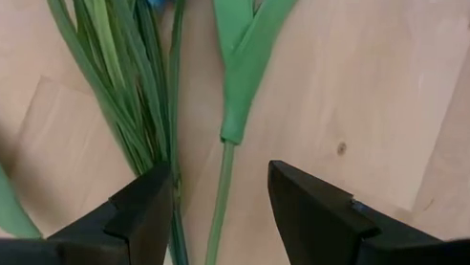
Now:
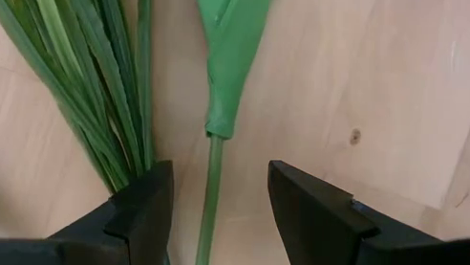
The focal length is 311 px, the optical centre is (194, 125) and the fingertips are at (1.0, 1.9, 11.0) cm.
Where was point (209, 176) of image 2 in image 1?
[221, 175]
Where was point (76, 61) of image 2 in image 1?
[122, 77]
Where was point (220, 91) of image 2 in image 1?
[233, 105]
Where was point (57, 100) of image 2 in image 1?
[103, 107]
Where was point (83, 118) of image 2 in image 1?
[124, 121]
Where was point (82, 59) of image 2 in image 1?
[127, 76]
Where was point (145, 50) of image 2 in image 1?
[176, 70]
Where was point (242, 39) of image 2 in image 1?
[251, 66]
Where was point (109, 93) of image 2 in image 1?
[142, 103]
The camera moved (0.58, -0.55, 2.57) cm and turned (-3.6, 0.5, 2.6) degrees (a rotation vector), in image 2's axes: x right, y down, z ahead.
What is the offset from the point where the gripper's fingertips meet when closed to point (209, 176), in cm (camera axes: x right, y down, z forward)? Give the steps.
Match in image 1: (221, 175)
Lens distortion: small
Corrected for the turn = (221, 175) rotated by (3.6, -0.5, -2.6) degrees = (220, 154)
Disparity in y = 154 - 176 = -22 px
Pixels from centre = 154 - 125 = 29 px
Depth = (focal length * move down - pixels from centre * move ahead) / disparity = (311 * (-0.55) - 29 * 2.57) / (-22) = (-171.05 - 74.53) / (-22) = -245.58 / (-22) = 11.2 cm
Right of the camera = (x - centre x) * depth / focal length = (209 - 194) * 11.2 / 311 = 0.5 cm
Down from the camera = (y - centre y) * depth / focal length = (176 - 125) * 11.2 / 311 = 1.8 cm
From the fingertips = (right, down, depth) - fingertips = (0.5, 1.8, 11.2) - (1.0, 1.9, 11.0) = (-0.5, -0.1, 0.2) cm
If I closed now, would that point be between the fingertips? yes
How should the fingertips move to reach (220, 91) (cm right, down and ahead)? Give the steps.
Match in image 1: (233, 105)
Lens distortion: small
Corrected for the turn = (233, 105) rotated by (3.6, -0.5, -2.6) degrees = (229, 84)
Disparity in x = 229 - 220 = 9 px, too small to triangulate
Depth ~ 11.0 cm
Right of the camera = (x - centre x) * depth / focal length = (220 - 194) * 11.0 / 311 = 0.9 cm
Down from the camera = (y - centre y) * depth / focal length = (91 - 125) * 11.0 / 311 = -1.2 cm
From the fingertips = (right, down, depth) - fingertips = (0.9, -1.2, 11.0) - (1.0, 1.9, 11.0) = (-0.1, -3.1, 0.0) cm
If I closed now, would that point be between the fingertips? no
